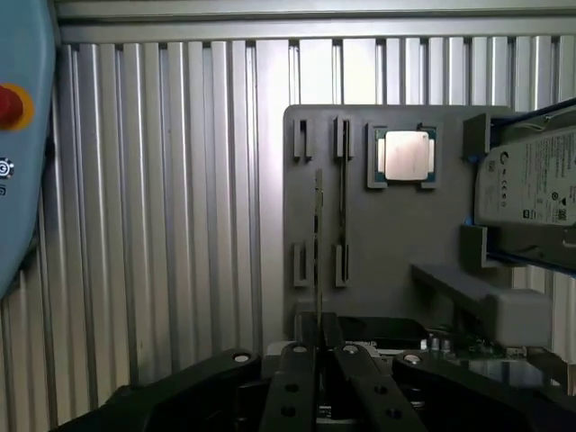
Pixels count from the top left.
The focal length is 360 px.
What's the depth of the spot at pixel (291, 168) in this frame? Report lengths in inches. The spot at pixel (291, 168) sits about 12.6 in away.
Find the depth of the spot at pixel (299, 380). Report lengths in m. Approximately 0.088 m.
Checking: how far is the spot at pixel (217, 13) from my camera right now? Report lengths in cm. The depth is 31.7 cm.
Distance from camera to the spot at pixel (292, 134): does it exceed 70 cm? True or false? false
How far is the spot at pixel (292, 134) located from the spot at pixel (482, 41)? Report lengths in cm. About 19.6 cm.
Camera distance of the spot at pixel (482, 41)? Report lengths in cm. That's 32.2 cm.
